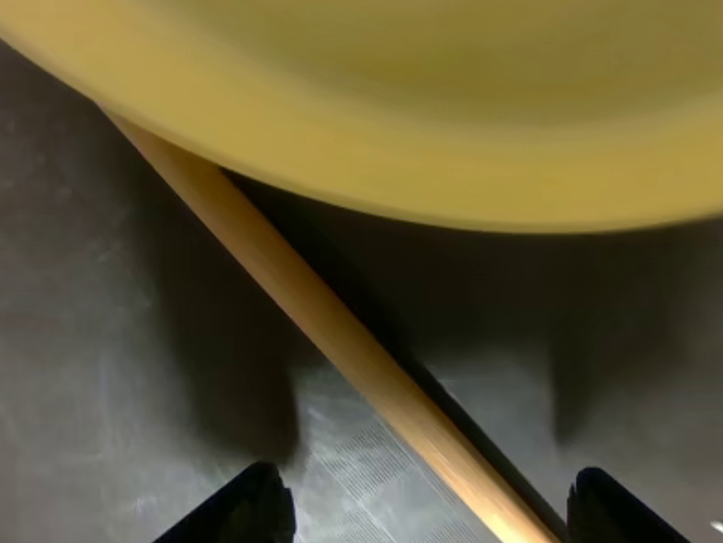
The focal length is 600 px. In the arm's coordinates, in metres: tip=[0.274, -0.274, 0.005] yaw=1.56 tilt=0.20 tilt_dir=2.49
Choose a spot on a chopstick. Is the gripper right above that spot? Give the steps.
Chopstick: at (369, 375)
Going straight down, the gripper lands at: (416, 458)
Error right in the image ≈ -0.008 m
Error up in the image ≈ 0.017 m
Image right, in the arm's axes = (cos(yaw), sin(yaw)) = (cos(1.56), sin(1.56)) = (0.011, 1.000)
Image up, in the arm's axes = (-sin(yaw), cos(yaw)) = (-1.000, 0.011)
Move = error right · image right + error up · image up = -0.008 · (0.011, 1.000) + 0.017 · (-1.000, 0.011) = (-0.017, -0.008) m
New position = tip + move = (0.274, -0.274) + (-0.017, -0.008) = (0.257, -0.282) m
Length of the move = √((-0.017)² + (-0.008)²) = 0.019 m
Lined up (within 0.02 m)? 0.019 < 0.02, so yes
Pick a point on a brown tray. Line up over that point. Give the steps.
Brown tray: at (21, 321)
Going straight down, the gripper lands at: (416, 458)
Error right in the image ≈ -0.062 m
Error up in the image ≈ 0.027 m
Image right, in the arm's axes = (cos(yaw), sin(yaw)) = (cos(1.56), sin(1.56)) = (0.011, 1.000)
Image up, in the arm's axes = (-sin(yaw), cos(yaw)) = (-1.000, 0.011)
Move = error right · image right + error up · image up = -0.062 · (0.011, 1.000) + 0.027 · (-1.000, 0.011) = (-0.028, -0.062) m
New position = tip + move = (0.274, -0.274) + (-0.028, -0.062) = (0.246, -0.336) m
Length of the move = √((-0.028)² + (-0.062)²) = 0.068 m
Lined up already (within 0.02 m)? 0.068 ≥ 0.02, so no
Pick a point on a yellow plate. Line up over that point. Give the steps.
Yellow plate: at (534, 66)
Going straight down, the gripper lands at: (416, 458)
Error right in the image ≈ 0.016 m
Error up in the image ≈ 0.065 m
Image right, in the arm's axes = (cos(yaw), sin(yaw)) = (cos(1.56), sin(1.56)) = (0.011, 1.000)
Image up, in the arm's axes = (-sin(yaw), cos(yaw)) = (-1.000, 0.011)
Move = error right · image right + error up · image up = 0.016 · (0.011, 1.000) + 0.065 · (-1.000, 0.011) = (-0.065, 0.017) m
New position = tip + move = (0.274, -0.274) + (-0.065, 0.017) = (0.209, -0.257) m
Length of the move = √((-0.065)² + 0.017²) = 0.067 m
Lined up already (within 0.02 m)? 0.067 ≥ 0.02, so no
